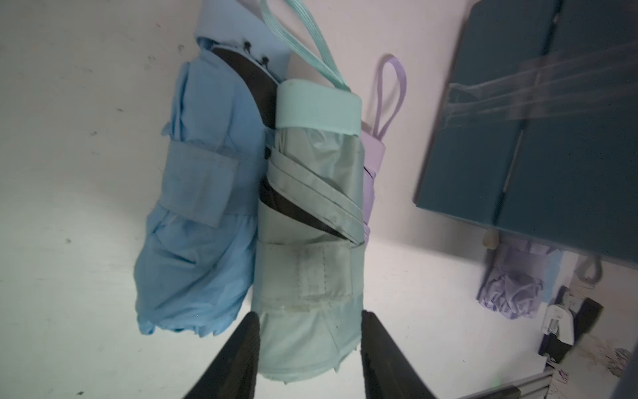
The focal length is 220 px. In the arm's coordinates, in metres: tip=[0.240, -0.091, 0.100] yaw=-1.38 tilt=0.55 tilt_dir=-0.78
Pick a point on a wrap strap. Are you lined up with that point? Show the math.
Wrap strap: at (311, 273)
Where the gripper would land: (292, 291)
Error right in the image ≈ 0.010 m
Error up in the image ≈ 0.008 m
Image right, in the arm's axes = (cos(yaw), sin(yaw)) = (cos(-1.38), sin(-1.38)) = (0.190, -0.982)
Image up, in the arm's axes = (-sin(yaw), cos(yaw)) = (0.982, 0.190)
Move = error right × image right + error up × image up = 0.010 × (0.190, -0.982) + 0.008 × (0.982, 0.190) = (0.010, -0.008) m
Goal = tip + move = (0.240, -0.091) + (0.010, -0.008) = (0.250, -0.099) m
Distance to move = √(0.010² + (-0.008)²) = 0.013 m
Lined up (within 0.02 m)? 0.013 < 0.02, so yes
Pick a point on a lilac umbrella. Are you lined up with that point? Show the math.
Lilac umbrella: at (371, 166)
Where the gripper would land: (292, 291)
Error right in the image ≈ 0.083 m
Error up in the image ≈ 0.058 m
Image right, in the arm's axes = (cos(yaw), sin(yaw)) = (cos(-1.38), sin(-1.38)) = (0.190, -0.982)
Image up, in the arm's axes = (-sin(yaw), cos(yaw)) = (0.982, 0.190)
Move = error right × image right + error up × image up = 0.083 × (0.190, -0.982) + 0.058 × (0.982, 0.190) = (0.073, -0.070) m
Goal = tip + move = (0.240, -0.091) + (0.073, -0.070) = (0.313, -0.161) m
Distance to move = √(0.073² + (-0.070)²) = 0.101 m
Lined up (within 0.02 m)? 0.101 ≥ 0.02, so no
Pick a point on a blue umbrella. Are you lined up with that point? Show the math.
Blue umbrella: at (203, 207)
Where the gripper would land: (292, 291)
Error right in the image ≈ -0.038 m
Error up in the image ≈ 0.044 m
Image right, in the arm's axes = (cos(yaw), sin(yaw)) = (cos(-1.38), sin(-1.38)) = (0.190, -0.982)
Image up, in the arm's axes = (-sin(yaw), cos(yaw)) = (0.982, 0.190)
Move = error right × image right + error up × image up = -0.038 × (0.190, -0.982) + 0.044 × (0.982, 0.190) = (0.036, 0.046) m
Goal = tip + move = (0.240, -0.091) + (0.036, 0.046) = (0.276, -0.045) m
Distance to move = √(0.036² + 0.046²) = 0.058 m
Lined up (within 0.02 m)? 0.058 ≥ 0.02, so no
